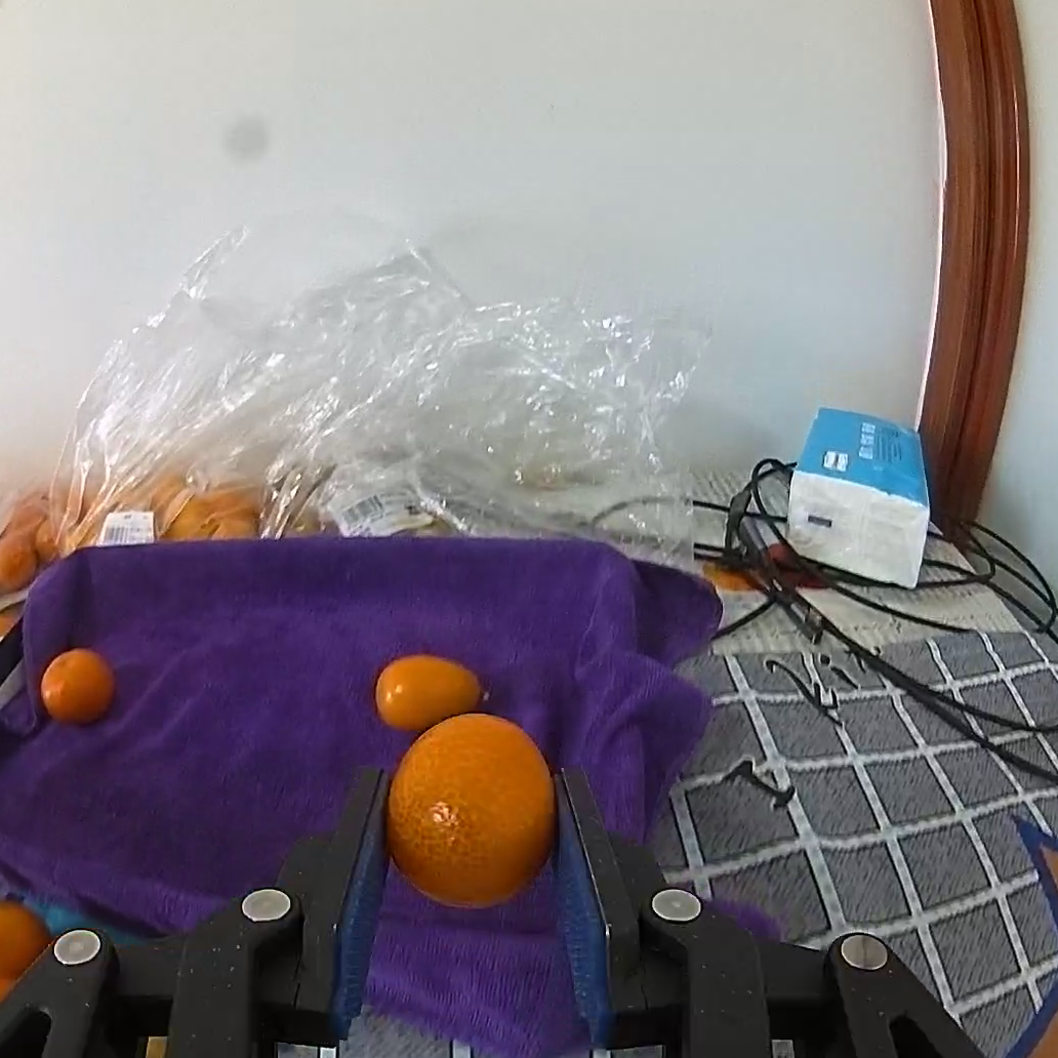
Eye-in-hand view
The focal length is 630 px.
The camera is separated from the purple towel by 26.5 centimeters.
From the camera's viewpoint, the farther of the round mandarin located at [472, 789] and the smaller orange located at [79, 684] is the smaller orange.
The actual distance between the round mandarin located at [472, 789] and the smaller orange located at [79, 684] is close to 25.2 centimeters.
